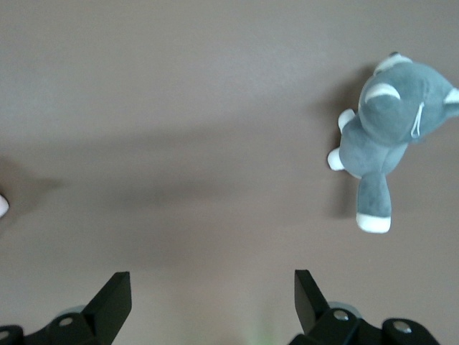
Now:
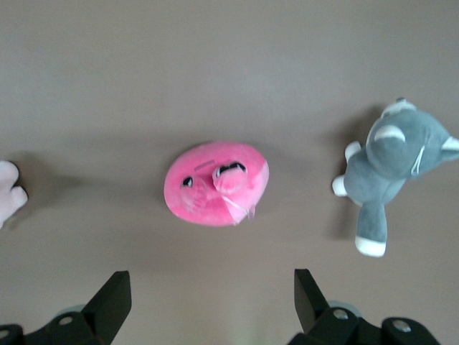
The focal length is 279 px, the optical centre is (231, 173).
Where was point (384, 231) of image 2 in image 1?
[387, 204]
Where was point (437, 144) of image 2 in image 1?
[439, 99]
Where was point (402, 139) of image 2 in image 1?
[396, 97]
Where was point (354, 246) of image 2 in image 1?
[356, 224]
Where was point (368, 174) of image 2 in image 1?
[363, 142]
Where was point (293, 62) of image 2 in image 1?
[270, 27]
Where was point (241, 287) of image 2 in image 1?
[241, 276]
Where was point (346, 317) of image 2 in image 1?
on the gripper
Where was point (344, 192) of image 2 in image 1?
[341, 166]
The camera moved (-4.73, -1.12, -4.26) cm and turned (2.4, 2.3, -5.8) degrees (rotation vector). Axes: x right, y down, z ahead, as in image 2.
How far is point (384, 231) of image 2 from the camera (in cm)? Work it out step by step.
In image 1: (387, 204)
Lens distortion: small
Corrected for the turn = (387, 204) rotated by (-2.4, -2.3, 5.8) degrees = (369, 230)
Shift in x = 369 - 384 = -15 px
Pixels from centre = 369 - 231 = 138 px
Depth = (focal length · move right - pixels from centre · move ahead) / shift = (279 · (-4.73) - 138 · (-4.26)) / (-15) = (-1319.67 - (-587.88)) / (-15) = -731.79 / (-15) = 48.8 cm
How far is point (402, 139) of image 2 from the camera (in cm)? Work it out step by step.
In image 1: (396, 97)
Lens distortion: small
Corrected for the turn = (396, 97) rotated by (-2.4, -2.3, 5.8) degrees = (386, 127)
Shift in x = 386 - 402 = -16 px
Pixels from centre = 386 - 231 = 155 px
Depth = (focal length · move right - pixels from centre · move ahead) / shift = (279 · (-4.73) - 155 · (-4.26)) / (-16) = (-1319.67 - (-660.3)) / (-16) = -659.37 / (-16) = 41.2 cm
